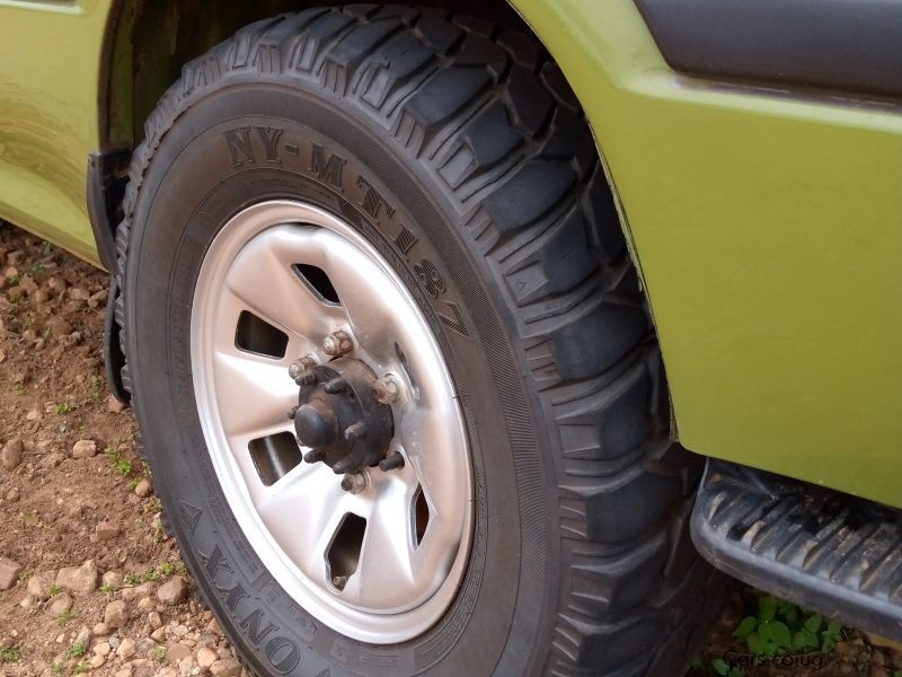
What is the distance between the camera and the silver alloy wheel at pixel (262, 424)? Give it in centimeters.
152.6 cm

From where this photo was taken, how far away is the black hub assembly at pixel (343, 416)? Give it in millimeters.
1388 mm

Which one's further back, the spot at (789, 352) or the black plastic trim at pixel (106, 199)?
The black plastic trim at pixel (106, 199)

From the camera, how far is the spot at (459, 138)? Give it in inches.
47.6 in

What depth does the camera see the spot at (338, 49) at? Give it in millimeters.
1279 mm

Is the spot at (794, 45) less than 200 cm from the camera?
Yes

